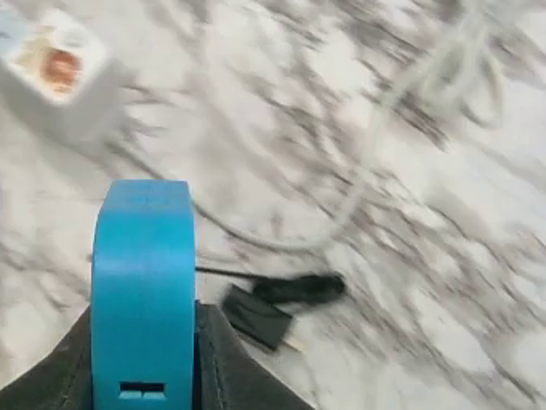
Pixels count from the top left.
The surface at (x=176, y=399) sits 3.8 in from the camera.
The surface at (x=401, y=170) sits 18.9 in from the camera.
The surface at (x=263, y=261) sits 17.6 in from the camera.
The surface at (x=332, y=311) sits 17.4 in from the camera.
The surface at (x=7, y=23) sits 16.0 in from the camera.
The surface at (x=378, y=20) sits 20.4 in from the camera.
